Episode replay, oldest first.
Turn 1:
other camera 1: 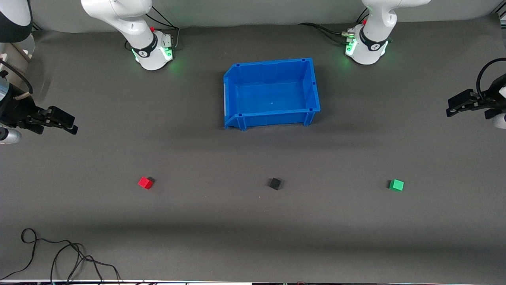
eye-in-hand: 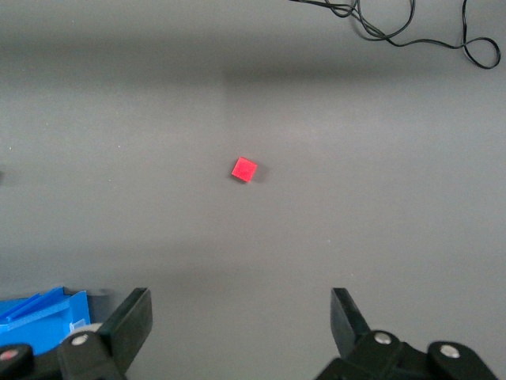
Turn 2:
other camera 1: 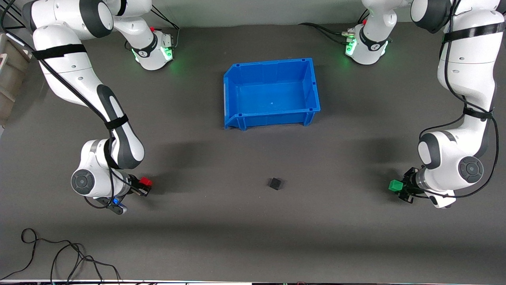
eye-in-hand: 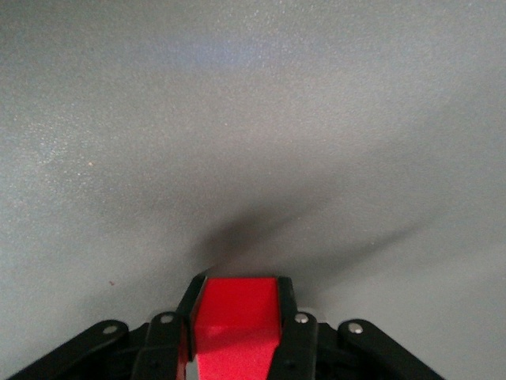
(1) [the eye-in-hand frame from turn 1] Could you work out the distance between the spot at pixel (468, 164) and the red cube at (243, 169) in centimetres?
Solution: About 43.9 centimetres
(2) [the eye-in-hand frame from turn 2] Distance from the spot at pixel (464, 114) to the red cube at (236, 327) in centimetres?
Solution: About 13.3 centimetres
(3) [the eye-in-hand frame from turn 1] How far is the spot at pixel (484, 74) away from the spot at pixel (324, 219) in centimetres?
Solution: About 40.8 centimetres
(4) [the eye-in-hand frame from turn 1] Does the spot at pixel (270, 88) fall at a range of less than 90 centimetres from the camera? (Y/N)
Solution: Y
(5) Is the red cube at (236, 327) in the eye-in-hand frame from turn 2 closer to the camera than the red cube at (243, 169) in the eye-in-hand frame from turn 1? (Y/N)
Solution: Y
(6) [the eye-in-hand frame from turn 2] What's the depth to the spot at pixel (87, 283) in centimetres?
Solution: About 14.3 centimetres
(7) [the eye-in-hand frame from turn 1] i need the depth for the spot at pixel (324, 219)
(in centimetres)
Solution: About 60.7 centimetres
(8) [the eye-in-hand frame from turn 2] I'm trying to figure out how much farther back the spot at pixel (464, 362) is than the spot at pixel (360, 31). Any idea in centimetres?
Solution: About 5.1 centimetres
